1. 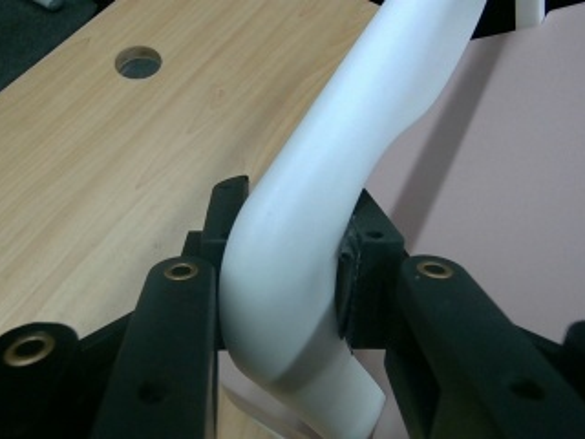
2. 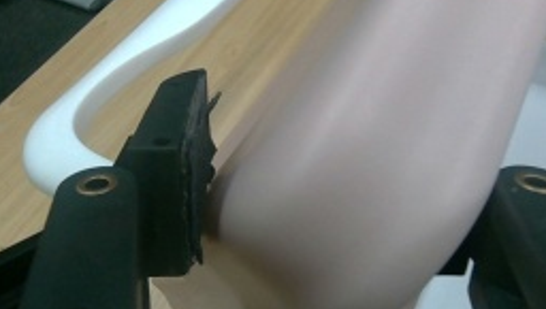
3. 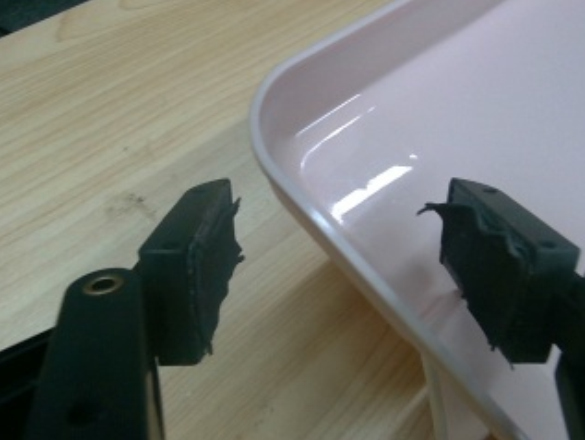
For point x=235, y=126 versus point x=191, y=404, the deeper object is point x=235, y=126.
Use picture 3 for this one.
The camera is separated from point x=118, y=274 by eight centimetres.
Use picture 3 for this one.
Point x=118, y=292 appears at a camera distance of seven centimetres.
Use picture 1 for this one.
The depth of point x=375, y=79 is ten centimetres.
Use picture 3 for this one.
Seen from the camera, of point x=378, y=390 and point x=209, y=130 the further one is point x=209, y=130.
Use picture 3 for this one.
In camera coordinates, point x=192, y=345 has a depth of eight centimetres.
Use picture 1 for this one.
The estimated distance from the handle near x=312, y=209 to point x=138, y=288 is twenty-six centimetres.
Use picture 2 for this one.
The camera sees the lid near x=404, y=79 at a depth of eight centimetres.
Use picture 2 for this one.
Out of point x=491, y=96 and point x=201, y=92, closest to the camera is point x=491, y=96.
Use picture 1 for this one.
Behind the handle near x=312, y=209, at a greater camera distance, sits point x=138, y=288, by twenty-two centimetres.
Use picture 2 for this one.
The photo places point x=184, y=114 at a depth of nine centimetres.
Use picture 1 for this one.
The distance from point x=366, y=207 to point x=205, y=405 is seven centimetres.
